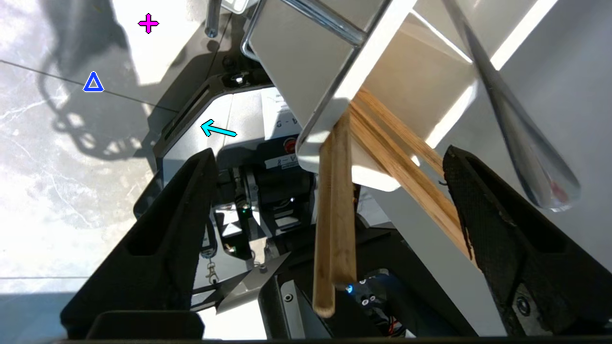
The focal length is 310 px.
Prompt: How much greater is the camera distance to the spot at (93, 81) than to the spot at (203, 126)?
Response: 12.9 centimeters

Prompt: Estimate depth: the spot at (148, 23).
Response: 58.9 centimeters

